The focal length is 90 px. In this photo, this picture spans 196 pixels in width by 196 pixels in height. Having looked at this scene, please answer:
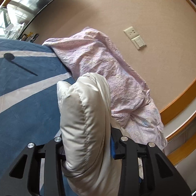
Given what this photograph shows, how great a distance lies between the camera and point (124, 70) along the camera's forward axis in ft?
1.72

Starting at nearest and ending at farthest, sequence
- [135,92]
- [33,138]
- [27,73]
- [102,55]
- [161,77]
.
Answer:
[33,138], [27,73], [102,55], [135,92], [161,77]

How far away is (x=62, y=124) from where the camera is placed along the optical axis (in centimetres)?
7.0

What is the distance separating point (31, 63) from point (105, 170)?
1.022 feet

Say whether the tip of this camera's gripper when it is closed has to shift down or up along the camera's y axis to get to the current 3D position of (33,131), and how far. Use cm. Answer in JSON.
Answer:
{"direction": "down", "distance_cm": 2.9}

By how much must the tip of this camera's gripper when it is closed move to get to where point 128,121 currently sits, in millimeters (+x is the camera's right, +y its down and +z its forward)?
(199, 111, 418)

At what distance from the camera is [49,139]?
157 mm

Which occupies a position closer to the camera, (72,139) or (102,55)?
(72,139)

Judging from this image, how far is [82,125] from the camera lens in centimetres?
6.7

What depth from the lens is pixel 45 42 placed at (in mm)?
369

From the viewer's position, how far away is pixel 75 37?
0.45m

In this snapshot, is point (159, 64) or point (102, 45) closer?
point (102, 45)

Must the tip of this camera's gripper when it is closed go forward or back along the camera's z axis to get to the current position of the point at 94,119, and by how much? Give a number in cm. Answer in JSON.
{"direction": "back", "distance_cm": 6.0}

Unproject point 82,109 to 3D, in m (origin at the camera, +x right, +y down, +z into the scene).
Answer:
(-0.011, 0.008, 0.067)

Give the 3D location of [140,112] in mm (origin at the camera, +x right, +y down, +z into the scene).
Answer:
(282, 94, 561)

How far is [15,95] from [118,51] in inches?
20.44

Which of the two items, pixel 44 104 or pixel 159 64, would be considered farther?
pixel 159 64

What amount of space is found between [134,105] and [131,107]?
0.03 meters

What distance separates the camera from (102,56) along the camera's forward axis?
44.6 centimetres

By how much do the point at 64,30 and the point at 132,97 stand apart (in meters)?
0.70

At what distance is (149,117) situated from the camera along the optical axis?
539mm

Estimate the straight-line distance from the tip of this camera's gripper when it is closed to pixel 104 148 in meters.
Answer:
0.05

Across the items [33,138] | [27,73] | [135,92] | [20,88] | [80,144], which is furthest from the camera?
[135,92]

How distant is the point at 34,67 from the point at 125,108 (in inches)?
17.87

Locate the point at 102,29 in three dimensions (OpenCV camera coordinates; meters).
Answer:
(0.043, -0.485, 0.532)

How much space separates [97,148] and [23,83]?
0.698ft

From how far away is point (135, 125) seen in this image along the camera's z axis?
55.7cm
